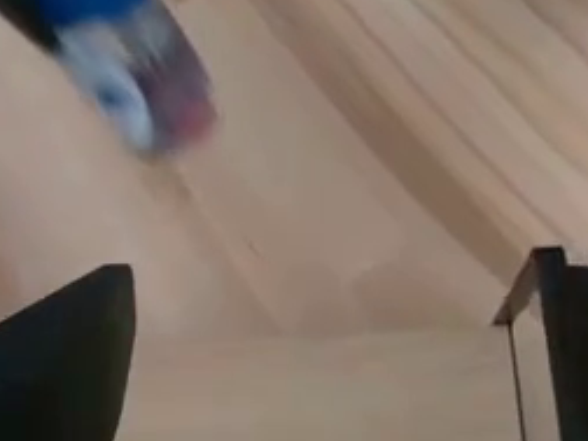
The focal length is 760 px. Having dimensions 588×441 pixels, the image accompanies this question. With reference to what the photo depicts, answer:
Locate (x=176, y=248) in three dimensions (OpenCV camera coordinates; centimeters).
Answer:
(-7.4, 1.7, 48.0)

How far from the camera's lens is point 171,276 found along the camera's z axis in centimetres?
47.4

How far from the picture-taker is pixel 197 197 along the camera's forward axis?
0.490m

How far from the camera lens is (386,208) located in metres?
0.468

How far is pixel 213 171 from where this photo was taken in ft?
1.620

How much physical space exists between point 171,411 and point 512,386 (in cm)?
17.3

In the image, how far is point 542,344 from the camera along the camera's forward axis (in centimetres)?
42.6

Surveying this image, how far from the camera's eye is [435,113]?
1.589 ft

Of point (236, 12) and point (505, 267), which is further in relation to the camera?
point (236, 12)

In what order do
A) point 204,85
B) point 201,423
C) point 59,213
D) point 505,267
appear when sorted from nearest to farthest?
point 204,85
point 201,423
point 505,267
point 59,213

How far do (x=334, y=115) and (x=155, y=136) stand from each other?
203 millimetres

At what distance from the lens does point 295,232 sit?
0.472m

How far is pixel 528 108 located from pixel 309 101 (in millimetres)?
140

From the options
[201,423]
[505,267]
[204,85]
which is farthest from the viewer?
[505,267]

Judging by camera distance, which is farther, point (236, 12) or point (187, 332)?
point (236, 12)

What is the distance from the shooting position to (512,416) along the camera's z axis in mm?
376

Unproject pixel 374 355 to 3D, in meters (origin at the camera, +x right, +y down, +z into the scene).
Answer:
(0.041, 0.069, 0.396)

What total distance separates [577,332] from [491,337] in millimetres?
298

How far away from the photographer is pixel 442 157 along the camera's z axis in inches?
18.65

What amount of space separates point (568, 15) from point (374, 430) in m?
0.298

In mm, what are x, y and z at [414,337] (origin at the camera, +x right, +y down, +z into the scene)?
(62, 59, 395)

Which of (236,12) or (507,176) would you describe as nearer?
(507,176)

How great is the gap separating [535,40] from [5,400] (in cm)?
48.0
